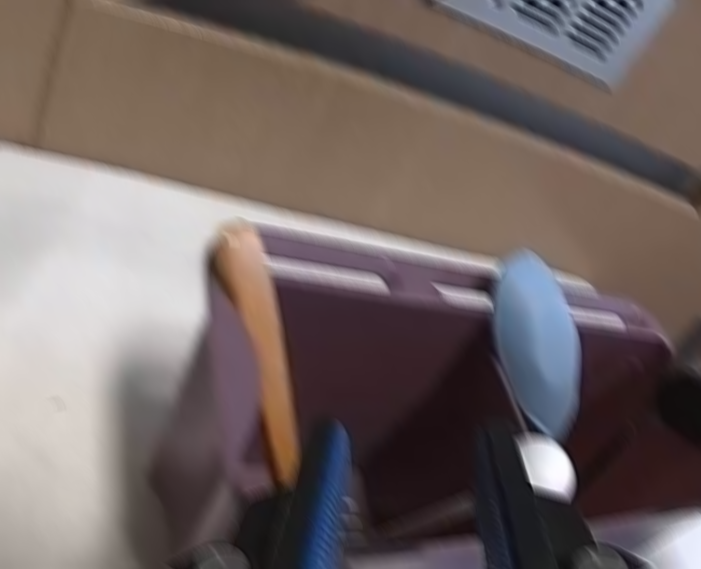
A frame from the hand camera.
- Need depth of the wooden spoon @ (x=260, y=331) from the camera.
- 16.5 cm
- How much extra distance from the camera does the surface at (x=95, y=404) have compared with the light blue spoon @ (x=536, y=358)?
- 3.5 cm
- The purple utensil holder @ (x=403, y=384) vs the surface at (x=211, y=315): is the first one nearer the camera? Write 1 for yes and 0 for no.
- 0
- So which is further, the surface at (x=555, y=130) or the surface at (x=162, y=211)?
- The surface at (x=555, y=130)
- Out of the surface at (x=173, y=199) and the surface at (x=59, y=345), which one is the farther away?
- The surface at (x=173, y=199)
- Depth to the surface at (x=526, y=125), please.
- 37.7 cm
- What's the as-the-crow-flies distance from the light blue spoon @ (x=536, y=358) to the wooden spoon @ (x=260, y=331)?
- 9.1 cm
